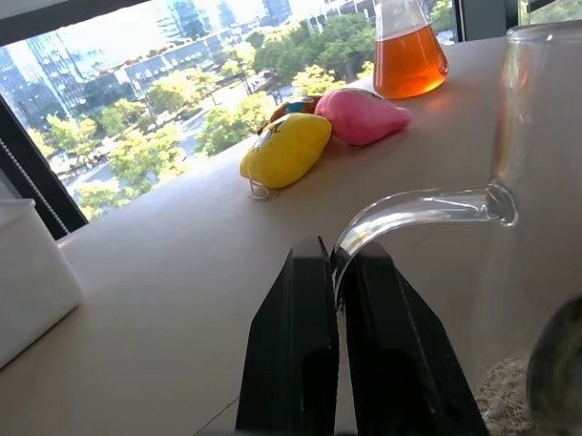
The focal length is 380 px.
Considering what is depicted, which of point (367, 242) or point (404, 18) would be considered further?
point (404, 18)

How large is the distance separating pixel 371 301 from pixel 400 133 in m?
0.38

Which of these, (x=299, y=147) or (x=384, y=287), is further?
(x=299, y=147)

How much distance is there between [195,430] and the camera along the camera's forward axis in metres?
0.18

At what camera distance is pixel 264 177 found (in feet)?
1.24

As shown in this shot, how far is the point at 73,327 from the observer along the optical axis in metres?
0.30

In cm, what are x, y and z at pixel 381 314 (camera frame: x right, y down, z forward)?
(1.6, 1.7, 6.7)

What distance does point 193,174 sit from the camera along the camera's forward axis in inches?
22.05

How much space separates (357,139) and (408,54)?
0.489ft

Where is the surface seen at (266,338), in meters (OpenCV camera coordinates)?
(-0.004, 0.021, 0.066)

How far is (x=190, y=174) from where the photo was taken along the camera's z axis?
0.56 meters

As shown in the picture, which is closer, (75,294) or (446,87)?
(75,294)

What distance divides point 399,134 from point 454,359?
1.272 ft

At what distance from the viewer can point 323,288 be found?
0.240 ft

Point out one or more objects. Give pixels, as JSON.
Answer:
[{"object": "little pale oatmeal", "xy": [503, 411]}]

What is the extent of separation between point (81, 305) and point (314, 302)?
1.064 ft

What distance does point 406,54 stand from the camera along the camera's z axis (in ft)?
1.50

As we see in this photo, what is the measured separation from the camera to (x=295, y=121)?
38.6 centimetres
